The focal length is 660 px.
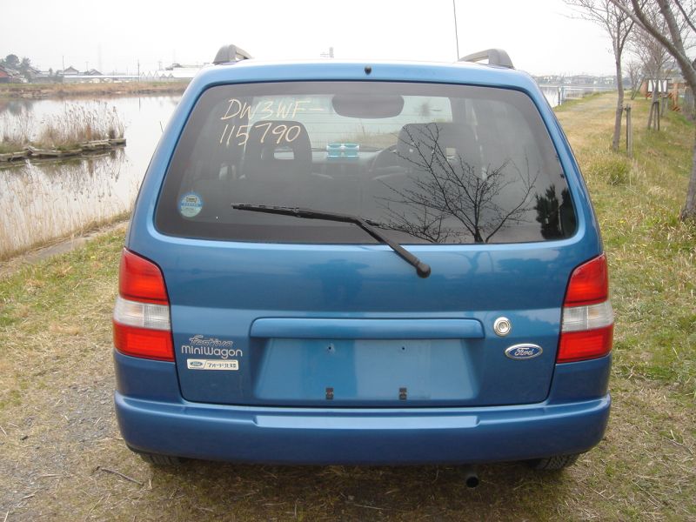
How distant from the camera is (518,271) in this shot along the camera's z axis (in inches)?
88.8

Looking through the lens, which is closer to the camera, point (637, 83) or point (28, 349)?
point (28, 349)

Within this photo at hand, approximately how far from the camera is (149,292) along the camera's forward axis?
2.30 metres

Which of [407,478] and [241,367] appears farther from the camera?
[407,478]

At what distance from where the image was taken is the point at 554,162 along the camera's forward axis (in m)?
2.40

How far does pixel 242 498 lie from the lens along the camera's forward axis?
290 cm

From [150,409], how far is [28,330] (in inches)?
127

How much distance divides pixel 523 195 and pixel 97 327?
3.86m

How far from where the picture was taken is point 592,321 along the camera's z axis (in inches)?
92.6

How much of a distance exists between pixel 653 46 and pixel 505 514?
2322cm

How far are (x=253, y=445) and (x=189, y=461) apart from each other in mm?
966

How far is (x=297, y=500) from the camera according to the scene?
2891 mm

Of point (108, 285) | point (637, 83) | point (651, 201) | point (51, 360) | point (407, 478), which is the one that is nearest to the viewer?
point (407, 478)

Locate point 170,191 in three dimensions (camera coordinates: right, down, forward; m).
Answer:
(-0.63, -0.25, 2.35)

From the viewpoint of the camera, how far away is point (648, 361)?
427 cm

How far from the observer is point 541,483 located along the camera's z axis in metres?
3.02

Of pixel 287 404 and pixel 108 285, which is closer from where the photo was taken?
pixel 287 404

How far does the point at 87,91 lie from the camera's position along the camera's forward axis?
6588 centimetres

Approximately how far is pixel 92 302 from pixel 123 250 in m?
3.61

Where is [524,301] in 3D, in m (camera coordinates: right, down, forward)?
(0.60, 0.14, 2.27)

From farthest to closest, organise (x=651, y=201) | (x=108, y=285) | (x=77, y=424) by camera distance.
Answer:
(x=651, y=201) → (x=108, y=285) → (x=77, y=424)

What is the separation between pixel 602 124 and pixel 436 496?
83.8 ft

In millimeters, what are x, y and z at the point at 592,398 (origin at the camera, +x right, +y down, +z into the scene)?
(899, 505, 2436)
